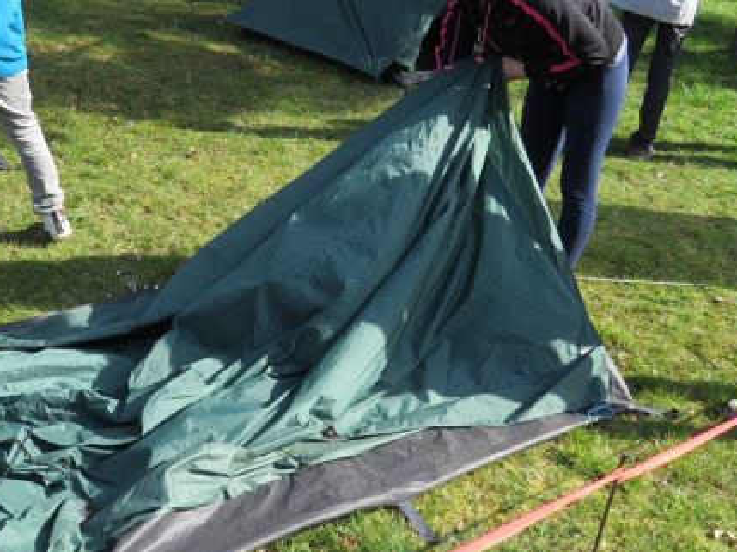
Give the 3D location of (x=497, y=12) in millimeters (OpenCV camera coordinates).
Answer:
(448, -924, 3351)

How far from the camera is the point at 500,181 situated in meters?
3.54

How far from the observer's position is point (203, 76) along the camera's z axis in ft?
23.7

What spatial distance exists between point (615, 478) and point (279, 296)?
4.65ft

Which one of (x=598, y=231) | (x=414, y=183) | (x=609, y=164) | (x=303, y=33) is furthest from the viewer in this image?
(x=303, y=33)

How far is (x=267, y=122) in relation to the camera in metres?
6.46

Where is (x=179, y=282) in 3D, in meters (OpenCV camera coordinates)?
(-0.71, 0.02, 3.53)

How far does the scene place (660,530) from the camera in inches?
119

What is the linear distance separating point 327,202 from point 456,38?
0.84 meters

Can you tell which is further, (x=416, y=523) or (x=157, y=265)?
(x=157, y=265)

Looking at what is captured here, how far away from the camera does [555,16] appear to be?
131 inches

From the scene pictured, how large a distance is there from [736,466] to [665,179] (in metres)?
3.24

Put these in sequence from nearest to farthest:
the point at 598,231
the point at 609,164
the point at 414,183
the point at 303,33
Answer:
the point at 414,183 → the point at 598,231 → the point at 609,164 → the point at 303,33

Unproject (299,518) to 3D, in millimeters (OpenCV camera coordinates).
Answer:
(-201, 695, 2763)

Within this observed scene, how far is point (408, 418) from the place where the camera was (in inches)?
127

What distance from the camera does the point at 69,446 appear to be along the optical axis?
9.44ft

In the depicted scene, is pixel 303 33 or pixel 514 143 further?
pixel 303 33

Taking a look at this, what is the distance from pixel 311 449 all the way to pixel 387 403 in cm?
38

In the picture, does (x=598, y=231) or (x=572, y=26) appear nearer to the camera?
(x=572, y=26)

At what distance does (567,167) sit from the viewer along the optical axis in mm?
3860

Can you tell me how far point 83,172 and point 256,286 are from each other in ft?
7.72

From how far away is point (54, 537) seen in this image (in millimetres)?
2517

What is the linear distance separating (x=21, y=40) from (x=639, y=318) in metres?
2.98
